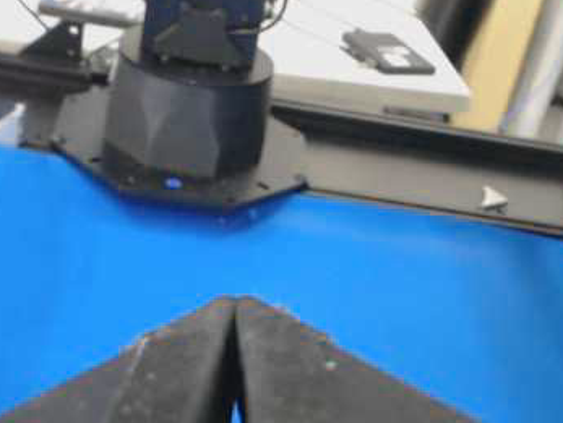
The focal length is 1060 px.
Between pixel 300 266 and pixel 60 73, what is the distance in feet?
1.041

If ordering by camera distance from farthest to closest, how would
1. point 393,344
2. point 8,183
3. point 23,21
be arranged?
point 23,21, point 8,183, point 393,344

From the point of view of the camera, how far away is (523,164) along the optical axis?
3.190 feet

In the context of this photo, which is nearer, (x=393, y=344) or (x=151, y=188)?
(x=393, y=344)

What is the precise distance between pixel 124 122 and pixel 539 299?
33.2cm

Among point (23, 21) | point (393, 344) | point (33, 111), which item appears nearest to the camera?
point (393, 344)

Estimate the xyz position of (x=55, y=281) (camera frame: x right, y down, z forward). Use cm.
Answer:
(-14.3, 4.4, 66.2)

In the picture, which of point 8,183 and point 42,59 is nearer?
point 8,183

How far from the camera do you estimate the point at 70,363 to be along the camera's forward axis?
1.951 ft

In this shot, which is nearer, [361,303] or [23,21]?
[361,303]

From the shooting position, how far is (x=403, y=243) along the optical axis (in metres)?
0.794

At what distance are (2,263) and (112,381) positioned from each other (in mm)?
591

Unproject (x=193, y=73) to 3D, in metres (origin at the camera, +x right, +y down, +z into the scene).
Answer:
(-0.064, -0.100, 0.776)

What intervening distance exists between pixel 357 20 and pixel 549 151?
488 millimetres

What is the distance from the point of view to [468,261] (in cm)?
79.2

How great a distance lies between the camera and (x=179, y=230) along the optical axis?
74.7 centimetres

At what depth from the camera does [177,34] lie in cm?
78.0

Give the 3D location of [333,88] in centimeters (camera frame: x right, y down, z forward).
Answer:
(5.8, -13.8, 120.3)

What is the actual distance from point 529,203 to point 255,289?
312 millimetres

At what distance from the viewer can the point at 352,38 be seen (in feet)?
4.311

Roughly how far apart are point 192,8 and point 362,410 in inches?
27.73

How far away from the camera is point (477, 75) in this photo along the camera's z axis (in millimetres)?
2742

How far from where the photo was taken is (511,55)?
2718 millimetres
